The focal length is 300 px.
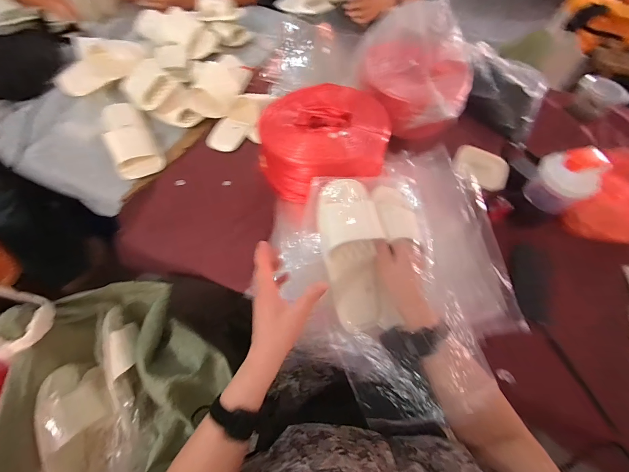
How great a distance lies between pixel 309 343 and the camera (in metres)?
0.512

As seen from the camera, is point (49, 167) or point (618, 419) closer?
point (618, 419)

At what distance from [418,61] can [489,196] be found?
39.8 centimetres

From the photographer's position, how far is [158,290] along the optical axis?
634 millimetres

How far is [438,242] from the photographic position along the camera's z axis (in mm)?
626

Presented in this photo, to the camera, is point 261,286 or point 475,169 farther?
point 475,169

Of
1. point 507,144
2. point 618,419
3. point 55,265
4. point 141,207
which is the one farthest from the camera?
point 55,265

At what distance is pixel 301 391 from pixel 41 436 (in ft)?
1.490

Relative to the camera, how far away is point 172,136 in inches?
31.19

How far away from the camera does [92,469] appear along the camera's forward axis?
0.584 m

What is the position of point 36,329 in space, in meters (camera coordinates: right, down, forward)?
(-0.487, 0.163, 0.520)

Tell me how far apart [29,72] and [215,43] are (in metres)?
0.513

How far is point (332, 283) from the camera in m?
0.472

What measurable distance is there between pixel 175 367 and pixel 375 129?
2.054ft

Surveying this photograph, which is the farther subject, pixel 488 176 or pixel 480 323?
pixel 488 176

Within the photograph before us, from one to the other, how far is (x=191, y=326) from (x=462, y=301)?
640 millimetres

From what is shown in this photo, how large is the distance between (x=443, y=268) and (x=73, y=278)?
136.4cm

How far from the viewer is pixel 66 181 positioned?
28.91 inches

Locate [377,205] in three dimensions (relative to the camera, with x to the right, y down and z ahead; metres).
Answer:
(0.111, -0.053, 0.524)

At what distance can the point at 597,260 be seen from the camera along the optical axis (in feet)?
2.157

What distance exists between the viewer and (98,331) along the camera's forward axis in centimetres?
55.3

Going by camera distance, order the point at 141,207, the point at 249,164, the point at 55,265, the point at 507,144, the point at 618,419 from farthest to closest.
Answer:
the point at 55,265, the point at 507,144, the point at 249,164, the point at 141,207, the point at 618,419

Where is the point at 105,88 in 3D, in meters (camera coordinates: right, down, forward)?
(-0.552, -0.391, 0.783)
